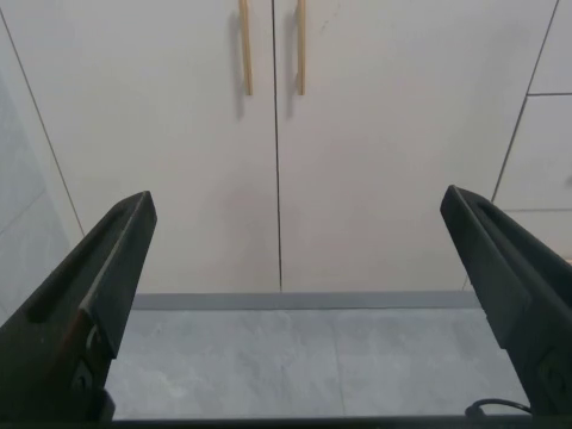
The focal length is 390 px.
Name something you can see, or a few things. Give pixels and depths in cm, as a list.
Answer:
- cupboard doors [268, 142]: 67.2 cm

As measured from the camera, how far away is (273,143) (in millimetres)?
674

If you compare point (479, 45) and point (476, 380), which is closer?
point (479, 45)

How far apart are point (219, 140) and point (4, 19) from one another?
13.92 inches

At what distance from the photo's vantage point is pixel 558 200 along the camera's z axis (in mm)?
768

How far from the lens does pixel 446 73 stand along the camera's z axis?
2.019 ft

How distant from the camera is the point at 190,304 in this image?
96.2 cm

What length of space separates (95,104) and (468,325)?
36.73 inches

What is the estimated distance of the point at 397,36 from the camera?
582 millimetres

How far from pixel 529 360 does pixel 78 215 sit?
0.803 meters

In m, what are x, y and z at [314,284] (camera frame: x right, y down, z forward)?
(0.061, 0.158, 0.878)

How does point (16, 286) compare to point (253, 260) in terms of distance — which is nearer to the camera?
point (16, 286)

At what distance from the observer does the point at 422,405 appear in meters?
0.797

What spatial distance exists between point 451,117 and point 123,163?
1.878 ft

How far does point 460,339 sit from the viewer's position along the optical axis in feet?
3.015

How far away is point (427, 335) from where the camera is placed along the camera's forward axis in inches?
36.46

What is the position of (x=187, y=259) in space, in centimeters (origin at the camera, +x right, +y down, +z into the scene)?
(-21.2, 9.6, 82.0)

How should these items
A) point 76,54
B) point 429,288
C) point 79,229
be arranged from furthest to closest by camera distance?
point 429,288, point 79,229, point 76,54
